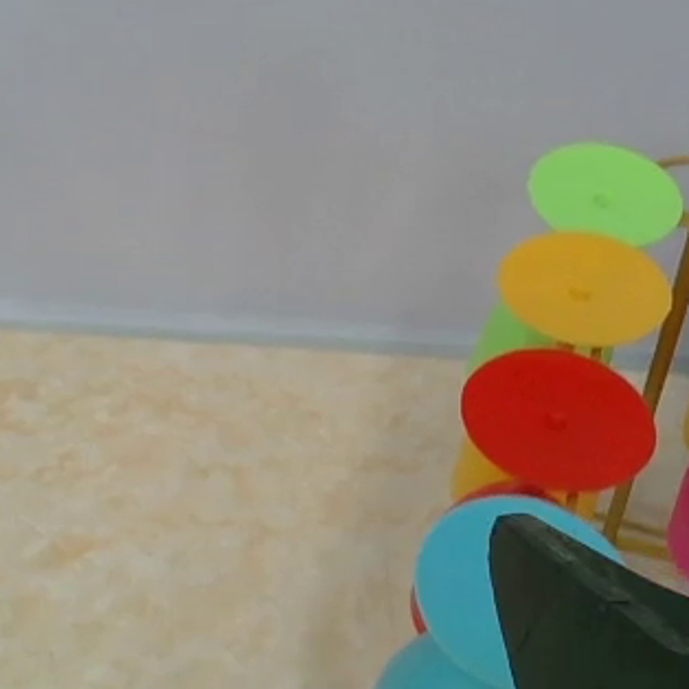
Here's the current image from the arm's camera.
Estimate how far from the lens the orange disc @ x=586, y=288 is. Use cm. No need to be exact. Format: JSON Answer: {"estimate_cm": 38}
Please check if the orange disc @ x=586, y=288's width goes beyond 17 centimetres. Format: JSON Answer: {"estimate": false}
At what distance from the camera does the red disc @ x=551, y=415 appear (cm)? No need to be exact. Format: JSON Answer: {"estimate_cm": 34}
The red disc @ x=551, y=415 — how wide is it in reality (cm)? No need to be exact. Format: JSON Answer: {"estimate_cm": 7}
